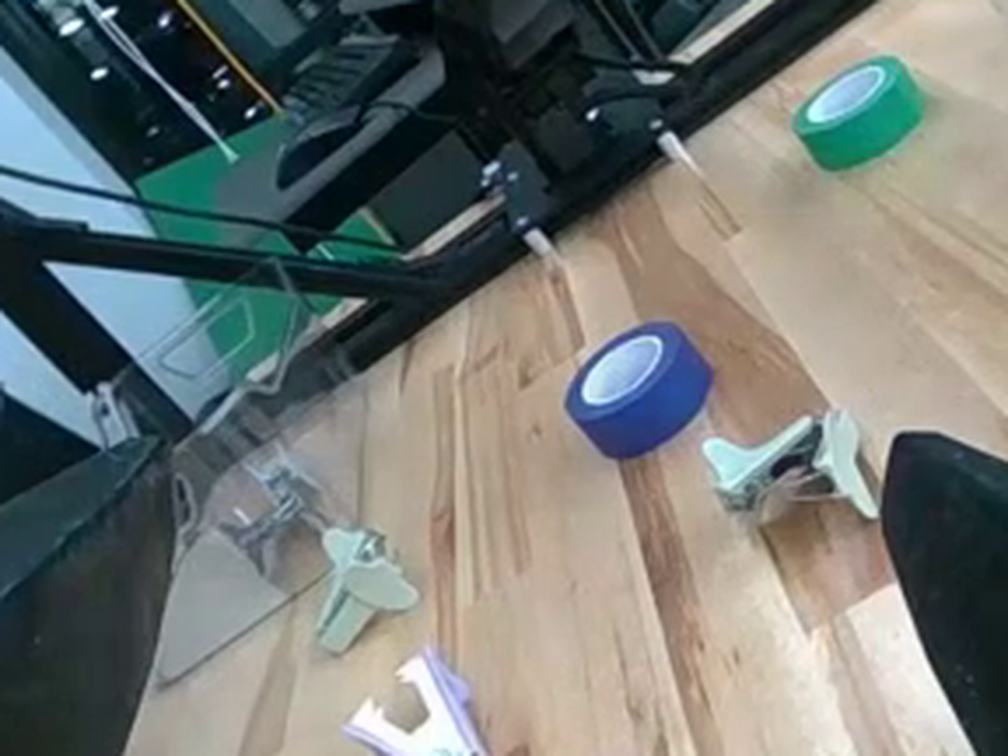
open gripper how much for the green tape roll?
A. 8 millimeters B. 30 millimeters C. 16 millimeters D. 57 millimeters
D. 57 millimeters
How far does the green tape roll lie from the point of view of this shot?
A. 314 millimeters B. 549 millimeters
B. 549 millimeters
